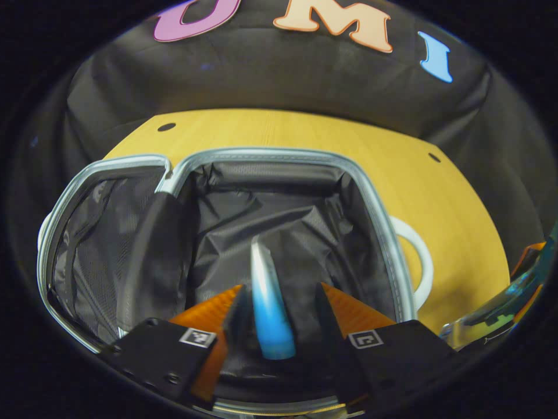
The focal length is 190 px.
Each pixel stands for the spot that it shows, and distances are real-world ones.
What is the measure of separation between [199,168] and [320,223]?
0.172 m

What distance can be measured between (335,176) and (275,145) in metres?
0.186

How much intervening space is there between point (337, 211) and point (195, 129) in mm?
401

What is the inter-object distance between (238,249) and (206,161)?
0.412ft

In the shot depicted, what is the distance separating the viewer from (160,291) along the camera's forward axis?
0.394ft

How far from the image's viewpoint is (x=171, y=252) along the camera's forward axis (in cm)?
14.9

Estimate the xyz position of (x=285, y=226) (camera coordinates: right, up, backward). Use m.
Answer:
(0.008, -0.023, -0.225)

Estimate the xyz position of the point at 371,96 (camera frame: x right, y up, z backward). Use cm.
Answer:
(27.5, 39.2, -41.3)

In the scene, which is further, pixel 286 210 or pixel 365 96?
pixel 365 96

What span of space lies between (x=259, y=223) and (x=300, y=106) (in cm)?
45.0

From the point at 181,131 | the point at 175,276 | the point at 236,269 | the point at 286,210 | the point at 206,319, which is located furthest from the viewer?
the point at 181,131

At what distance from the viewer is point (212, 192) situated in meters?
0.243

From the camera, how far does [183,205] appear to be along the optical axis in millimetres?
186

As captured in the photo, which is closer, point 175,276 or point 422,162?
point 175,276

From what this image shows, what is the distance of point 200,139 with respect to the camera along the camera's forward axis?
35.8 centimetres

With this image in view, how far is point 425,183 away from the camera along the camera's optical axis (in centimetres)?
34.3

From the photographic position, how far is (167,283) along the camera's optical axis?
0.131 metres

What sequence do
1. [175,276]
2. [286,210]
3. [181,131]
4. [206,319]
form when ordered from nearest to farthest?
[206,319]
[175,276]
[286,210]
[181,131]

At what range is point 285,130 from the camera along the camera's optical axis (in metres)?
0.408

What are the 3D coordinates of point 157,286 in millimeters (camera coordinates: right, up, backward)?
(-103, -72, -119)

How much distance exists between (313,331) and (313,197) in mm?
191

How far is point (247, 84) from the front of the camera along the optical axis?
1.311ft
